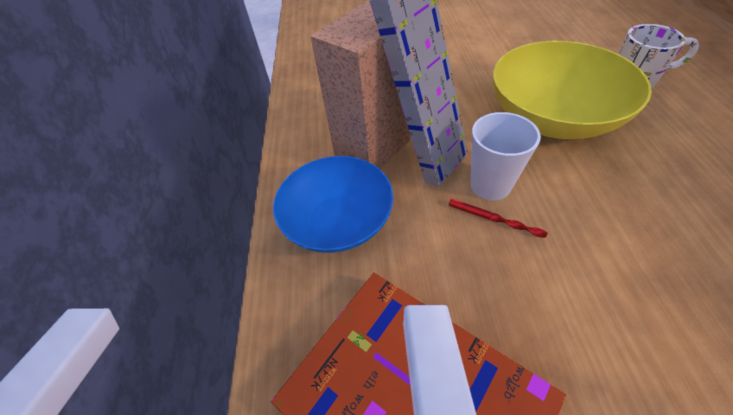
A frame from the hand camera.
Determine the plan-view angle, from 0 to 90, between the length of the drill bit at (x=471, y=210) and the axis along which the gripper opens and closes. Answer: 29°
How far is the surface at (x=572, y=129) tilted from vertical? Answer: 15°
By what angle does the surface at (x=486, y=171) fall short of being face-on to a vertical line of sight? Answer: 83°
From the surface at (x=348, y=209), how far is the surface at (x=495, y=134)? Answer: 7.8 inches
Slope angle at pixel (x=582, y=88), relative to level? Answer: 36°
